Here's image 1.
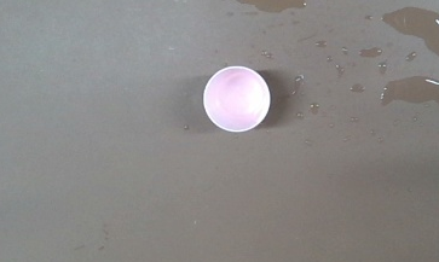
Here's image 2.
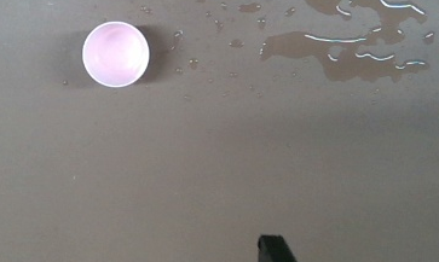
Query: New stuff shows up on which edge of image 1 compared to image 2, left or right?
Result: left
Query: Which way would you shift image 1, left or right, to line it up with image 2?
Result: left
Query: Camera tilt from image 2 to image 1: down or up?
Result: up
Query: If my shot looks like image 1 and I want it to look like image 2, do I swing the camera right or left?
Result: right
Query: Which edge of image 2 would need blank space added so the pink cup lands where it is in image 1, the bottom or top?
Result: top
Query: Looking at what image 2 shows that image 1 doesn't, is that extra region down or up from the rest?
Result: down
